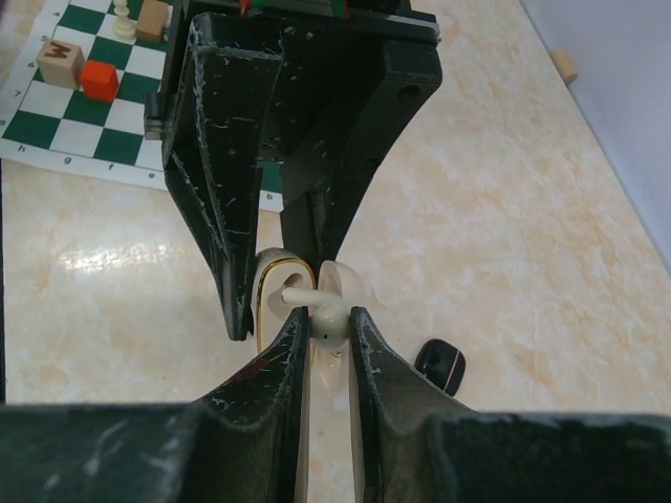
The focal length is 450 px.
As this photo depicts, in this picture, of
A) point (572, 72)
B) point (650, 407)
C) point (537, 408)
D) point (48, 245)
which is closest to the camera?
point (48, 245)

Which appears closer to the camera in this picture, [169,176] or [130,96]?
[169,176]

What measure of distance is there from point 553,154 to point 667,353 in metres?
0.276

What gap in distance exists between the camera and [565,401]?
1.466 feet

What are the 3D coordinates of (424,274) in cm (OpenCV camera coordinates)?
(9.1, 2.3, 46.5)

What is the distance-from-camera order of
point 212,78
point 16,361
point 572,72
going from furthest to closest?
1. point 572,72
2. point 16,361
3. point 212,78

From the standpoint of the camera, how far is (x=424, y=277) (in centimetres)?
46.4

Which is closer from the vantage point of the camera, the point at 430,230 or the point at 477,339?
the point at 477,339

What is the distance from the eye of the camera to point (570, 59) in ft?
2.232

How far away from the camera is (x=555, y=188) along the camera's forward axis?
0.567 meters

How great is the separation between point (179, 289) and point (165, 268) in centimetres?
2.3

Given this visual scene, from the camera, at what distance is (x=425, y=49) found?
13.6 cm

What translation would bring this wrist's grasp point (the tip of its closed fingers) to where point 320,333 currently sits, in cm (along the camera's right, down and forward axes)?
(-0.4, 0.4, -0.7)

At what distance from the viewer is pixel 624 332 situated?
50.1cm

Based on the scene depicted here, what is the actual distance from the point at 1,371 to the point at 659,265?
699 mm

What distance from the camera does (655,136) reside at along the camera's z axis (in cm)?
58.0

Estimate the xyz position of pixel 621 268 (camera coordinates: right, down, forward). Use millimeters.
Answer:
(348, 21, 541)

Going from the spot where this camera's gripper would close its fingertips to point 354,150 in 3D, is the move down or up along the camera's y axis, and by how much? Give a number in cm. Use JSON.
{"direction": "up", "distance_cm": 5.6}

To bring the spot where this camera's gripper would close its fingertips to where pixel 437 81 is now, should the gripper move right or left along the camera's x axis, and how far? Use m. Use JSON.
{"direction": "right", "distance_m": 0.032}

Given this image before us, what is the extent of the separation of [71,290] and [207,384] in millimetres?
135

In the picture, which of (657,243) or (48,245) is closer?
(48,245)

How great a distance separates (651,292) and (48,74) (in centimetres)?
69.8

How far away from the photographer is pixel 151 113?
0.182 meters

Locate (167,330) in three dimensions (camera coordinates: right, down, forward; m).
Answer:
(-0.140, 0.066, 0.379)

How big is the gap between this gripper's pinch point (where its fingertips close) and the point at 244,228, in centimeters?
4.3

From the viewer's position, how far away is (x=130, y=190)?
421 mm

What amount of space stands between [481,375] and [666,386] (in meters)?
0.232
